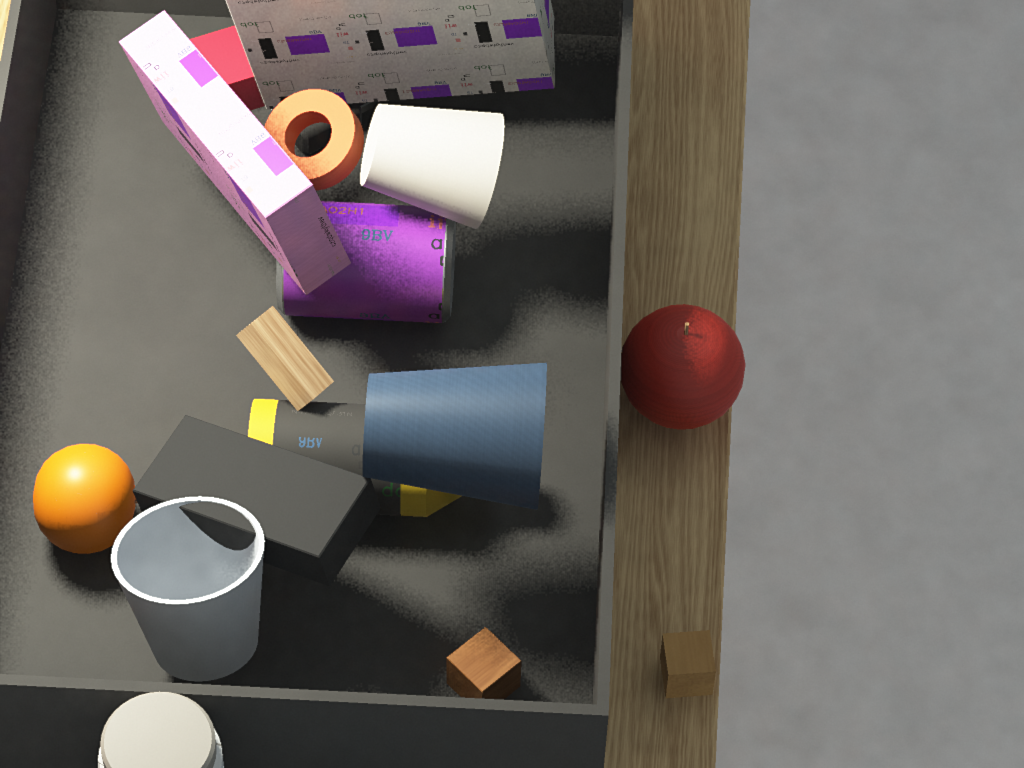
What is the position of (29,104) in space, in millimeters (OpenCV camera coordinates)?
(-318, -184, 2166)

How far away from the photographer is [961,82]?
318.2 centimetres

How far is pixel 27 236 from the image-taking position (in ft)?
7.059

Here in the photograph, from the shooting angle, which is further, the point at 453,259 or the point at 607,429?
the point at 453,259

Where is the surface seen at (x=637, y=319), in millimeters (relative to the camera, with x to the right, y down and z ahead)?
(81, -42, 2127)

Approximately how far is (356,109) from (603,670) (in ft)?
1.675

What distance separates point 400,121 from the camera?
2034mm

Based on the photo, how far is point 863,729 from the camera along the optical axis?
2779 millimetres

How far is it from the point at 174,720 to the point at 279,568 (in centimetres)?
21.9

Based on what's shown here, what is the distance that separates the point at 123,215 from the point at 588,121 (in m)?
0.319

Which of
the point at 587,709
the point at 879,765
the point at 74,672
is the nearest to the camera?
the point at 587,709

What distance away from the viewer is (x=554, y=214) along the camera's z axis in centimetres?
217.0

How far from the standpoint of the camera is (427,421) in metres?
1.888

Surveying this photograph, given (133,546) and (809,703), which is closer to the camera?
(133,546)

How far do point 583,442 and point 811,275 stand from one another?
39.95 inches

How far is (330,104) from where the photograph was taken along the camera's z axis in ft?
6.852

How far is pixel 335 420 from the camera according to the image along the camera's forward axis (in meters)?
1.994
